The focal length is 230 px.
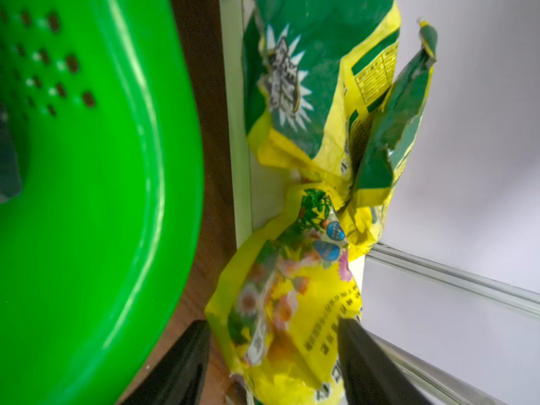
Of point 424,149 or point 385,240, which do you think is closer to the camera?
point 424,149

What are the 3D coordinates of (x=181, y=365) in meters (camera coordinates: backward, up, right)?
(-0.068, -0.047, -0.027)

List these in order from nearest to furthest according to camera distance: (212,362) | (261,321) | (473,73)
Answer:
1. (261,321)
2. (212,362)
3. (473,73)

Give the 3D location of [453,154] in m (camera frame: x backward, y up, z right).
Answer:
(-0.319, 0.061, 0.249)

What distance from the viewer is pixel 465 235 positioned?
380 millimetres

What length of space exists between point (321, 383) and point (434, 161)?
13.93 inches

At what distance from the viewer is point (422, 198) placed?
1.250ft

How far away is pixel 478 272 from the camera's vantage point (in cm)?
41.1

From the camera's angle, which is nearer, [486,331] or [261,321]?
[261,321]

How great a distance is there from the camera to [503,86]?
0.26 meters

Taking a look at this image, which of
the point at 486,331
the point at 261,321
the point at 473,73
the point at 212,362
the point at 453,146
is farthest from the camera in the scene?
the point at 486,331

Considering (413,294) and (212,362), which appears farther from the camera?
(413,294)

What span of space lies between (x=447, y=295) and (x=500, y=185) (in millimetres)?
218

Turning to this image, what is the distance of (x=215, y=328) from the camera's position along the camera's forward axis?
0.10 m

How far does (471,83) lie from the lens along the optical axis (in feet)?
0.89

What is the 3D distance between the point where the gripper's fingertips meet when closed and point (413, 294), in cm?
47.0

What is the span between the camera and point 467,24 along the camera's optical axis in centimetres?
24.5

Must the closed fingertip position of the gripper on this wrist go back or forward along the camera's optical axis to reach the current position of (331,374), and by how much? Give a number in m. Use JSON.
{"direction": "back", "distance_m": 0.019}

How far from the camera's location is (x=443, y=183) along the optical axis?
1.144 ft

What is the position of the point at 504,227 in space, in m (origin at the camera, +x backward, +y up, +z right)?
(-0.343, -0.035, 0.338)

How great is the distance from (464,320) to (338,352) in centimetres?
47.9

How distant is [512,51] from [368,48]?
0.857 ft

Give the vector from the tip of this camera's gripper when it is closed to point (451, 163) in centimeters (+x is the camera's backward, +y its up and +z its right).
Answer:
(-23.3, 10.1, 25.6)

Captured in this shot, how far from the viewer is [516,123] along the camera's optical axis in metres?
0.27

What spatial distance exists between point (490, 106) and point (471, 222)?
168mm

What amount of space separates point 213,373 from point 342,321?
0.665 feet

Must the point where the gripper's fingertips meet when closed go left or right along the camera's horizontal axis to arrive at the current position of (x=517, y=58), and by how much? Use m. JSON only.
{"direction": "right", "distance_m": 0.255}
